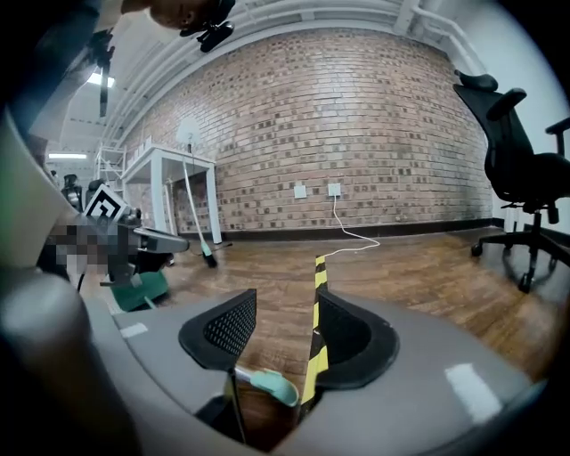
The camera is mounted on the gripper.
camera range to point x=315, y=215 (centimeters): 101
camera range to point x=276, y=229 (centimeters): 109
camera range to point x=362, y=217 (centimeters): 93
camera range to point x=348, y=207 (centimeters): 94
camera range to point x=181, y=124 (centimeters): 79
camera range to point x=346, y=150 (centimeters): 88
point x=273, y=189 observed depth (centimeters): 104
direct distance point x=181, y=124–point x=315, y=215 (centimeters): 137
